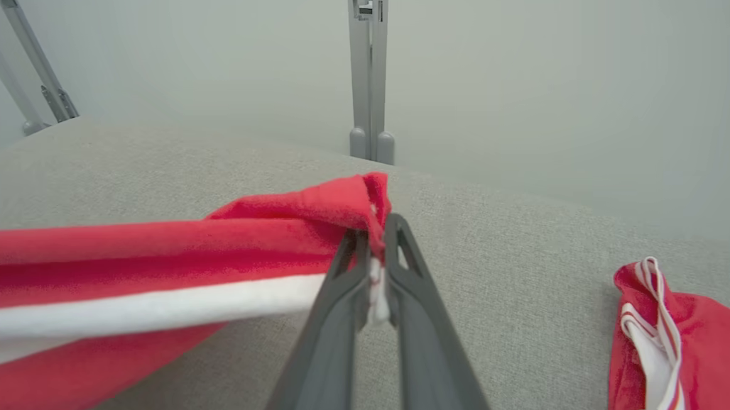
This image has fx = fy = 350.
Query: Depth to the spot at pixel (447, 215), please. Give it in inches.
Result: approx. 14.8 inches
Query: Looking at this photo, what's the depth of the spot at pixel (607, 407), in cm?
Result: approx. 23.0 centimetres
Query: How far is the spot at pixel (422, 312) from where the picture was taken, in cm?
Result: approx. 6.7 centimetres
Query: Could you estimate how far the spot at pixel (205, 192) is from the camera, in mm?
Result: approx. 401 millimetres
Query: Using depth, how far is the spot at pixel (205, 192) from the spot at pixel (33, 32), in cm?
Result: approx. 109.4 centimetres
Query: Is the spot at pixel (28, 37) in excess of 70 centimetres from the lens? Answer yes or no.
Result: yes
